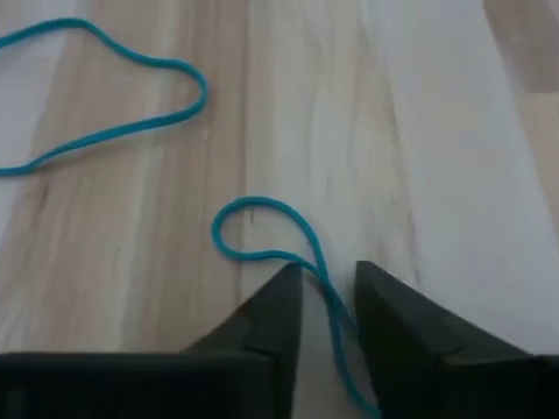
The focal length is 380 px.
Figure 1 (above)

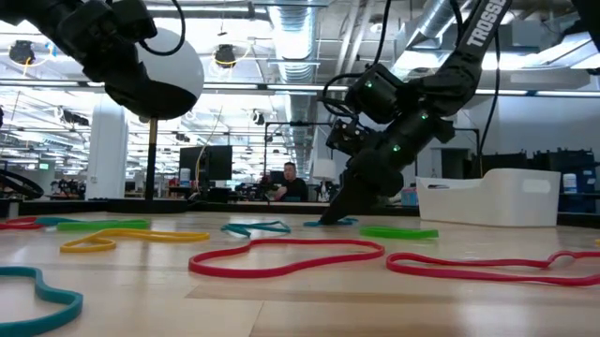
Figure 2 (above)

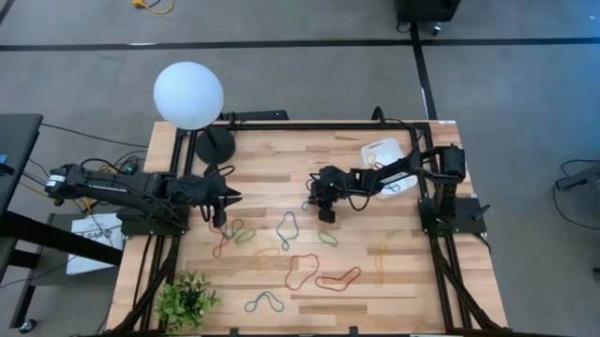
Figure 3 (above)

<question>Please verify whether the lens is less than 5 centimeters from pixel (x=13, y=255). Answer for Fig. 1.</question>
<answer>no</answer>
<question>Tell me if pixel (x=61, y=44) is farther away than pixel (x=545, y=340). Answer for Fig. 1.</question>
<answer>yes</answer>
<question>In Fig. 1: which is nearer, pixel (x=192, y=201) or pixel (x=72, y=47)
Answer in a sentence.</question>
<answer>Between pixel (x=72, y=47) and pixel (x=192, y=201), the nearer to the camera turns out to be pixel (x=192, y=201).</answer>
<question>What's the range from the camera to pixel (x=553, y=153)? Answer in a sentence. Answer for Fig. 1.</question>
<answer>In camera coordinates, pixel (x=553, y=153) has a depth of 9.9 centimeters.</answer>
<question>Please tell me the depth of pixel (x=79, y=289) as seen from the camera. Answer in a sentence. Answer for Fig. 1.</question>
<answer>Pixel (x=79, y=289) sits 10.0 centimeters from the camera.</answer>
